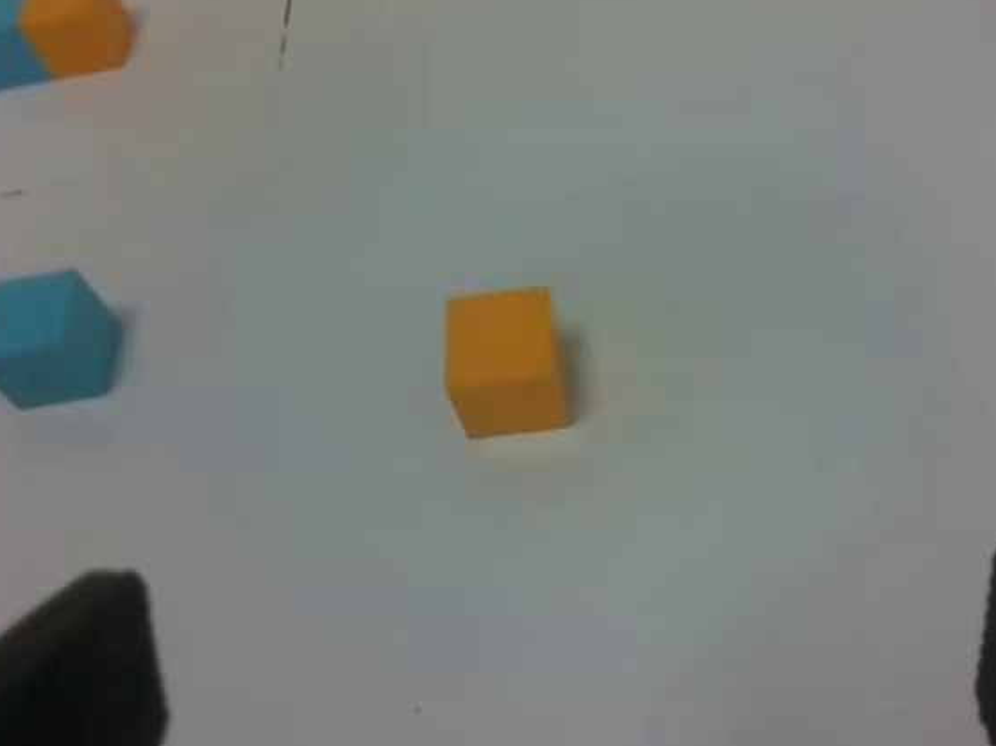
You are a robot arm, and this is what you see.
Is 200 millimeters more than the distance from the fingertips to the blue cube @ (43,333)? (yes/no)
No.

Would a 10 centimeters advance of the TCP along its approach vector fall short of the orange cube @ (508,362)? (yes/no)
Yes.

